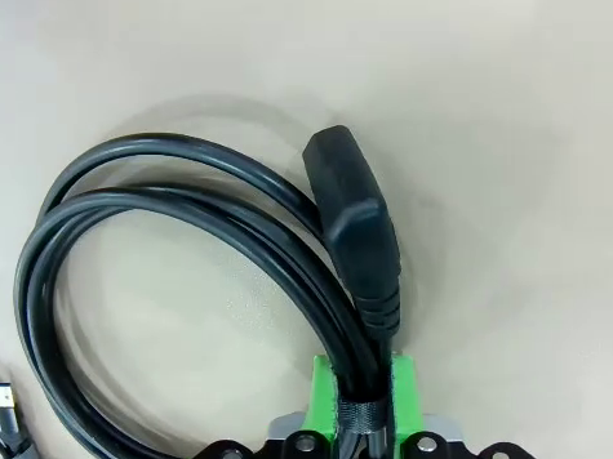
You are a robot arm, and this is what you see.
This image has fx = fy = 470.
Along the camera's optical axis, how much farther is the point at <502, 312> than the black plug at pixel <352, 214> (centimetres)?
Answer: 3.9 centimeters
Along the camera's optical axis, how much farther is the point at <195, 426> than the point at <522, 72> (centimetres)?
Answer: 5.3 centimeters
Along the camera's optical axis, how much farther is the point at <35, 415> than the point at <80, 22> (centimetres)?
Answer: 5.5 centimeters
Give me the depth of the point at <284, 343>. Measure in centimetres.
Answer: 15.9 centimeters
